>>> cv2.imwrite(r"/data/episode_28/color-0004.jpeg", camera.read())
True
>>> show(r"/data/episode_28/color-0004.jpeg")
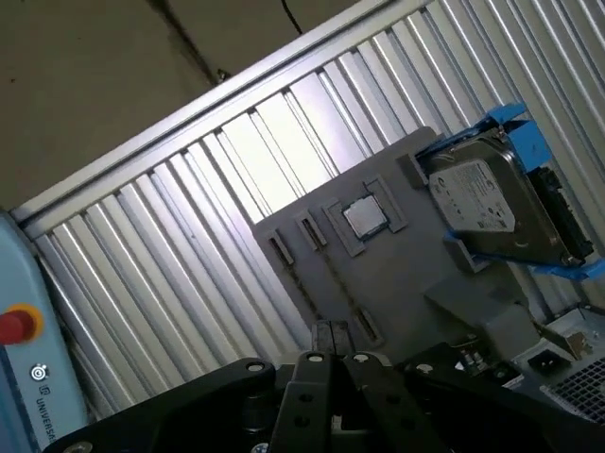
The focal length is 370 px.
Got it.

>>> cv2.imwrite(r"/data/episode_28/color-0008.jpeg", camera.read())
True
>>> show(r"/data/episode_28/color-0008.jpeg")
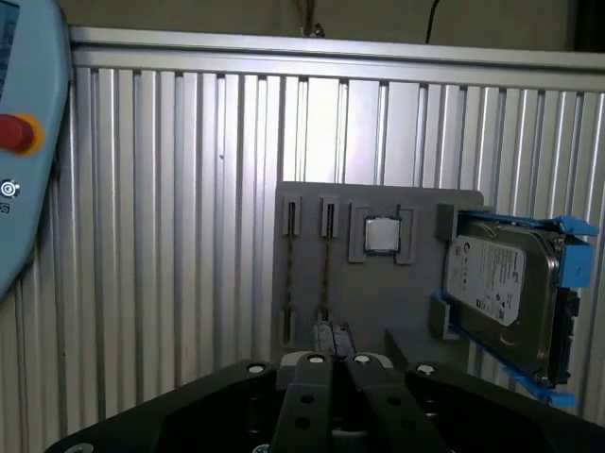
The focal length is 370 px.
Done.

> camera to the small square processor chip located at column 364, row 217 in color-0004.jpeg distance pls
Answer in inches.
14.0 inches
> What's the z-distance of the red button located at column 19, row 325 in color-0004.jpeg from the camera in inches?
12.9 inches
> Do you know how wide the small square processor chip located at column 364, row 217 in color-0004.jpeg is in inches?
1.3 inches
